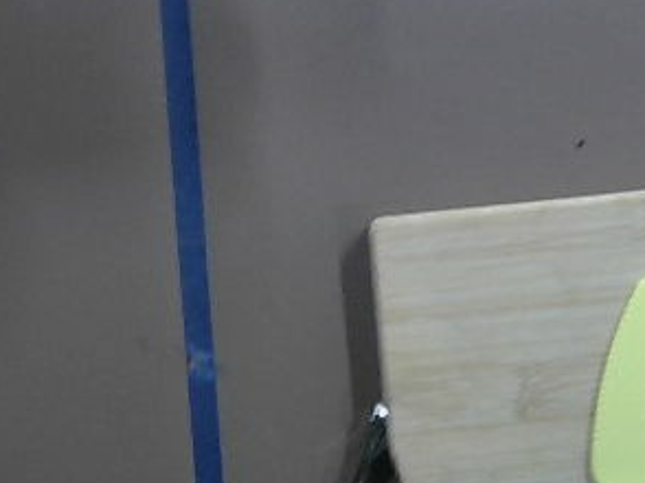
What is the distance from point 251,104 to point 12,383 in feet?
0.400

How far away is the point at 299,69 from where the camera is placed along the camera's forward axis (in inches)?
13.52

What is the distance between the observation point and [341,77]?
34.3cm

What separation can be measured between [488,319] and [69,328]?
5.46 inches

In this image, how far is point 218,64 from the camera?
1.127ft

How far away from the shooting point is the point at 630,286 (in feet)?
1.077

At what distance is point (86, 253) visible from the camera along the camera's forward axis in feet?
1.131

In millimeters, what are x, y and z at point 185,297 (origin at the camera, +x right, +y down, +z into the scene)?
(-46, 19, 345)

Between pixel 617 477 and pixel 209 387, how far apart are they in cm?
13.9

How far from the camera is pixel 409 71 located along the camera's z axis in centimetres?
34.3

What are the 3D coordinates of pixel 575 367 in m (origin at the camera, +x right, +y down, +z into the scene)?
(0.083, 0.041, 0.329)

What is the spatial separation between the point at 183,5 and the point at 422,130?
0.290 feet

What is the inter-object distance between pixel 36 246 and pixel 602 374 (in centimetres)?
19.1

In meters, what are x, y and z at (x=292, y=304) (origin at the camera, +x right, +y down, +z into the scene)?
(-0.010, 0.021, 0.345)

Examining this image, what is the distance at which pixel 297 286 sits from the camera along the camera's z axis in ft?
1.130

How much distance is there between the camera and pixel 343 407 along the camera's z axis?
0.345m

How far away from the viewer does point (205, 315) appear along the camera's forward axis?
345 mm

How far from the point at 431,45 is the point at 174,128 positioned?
0.294 feet
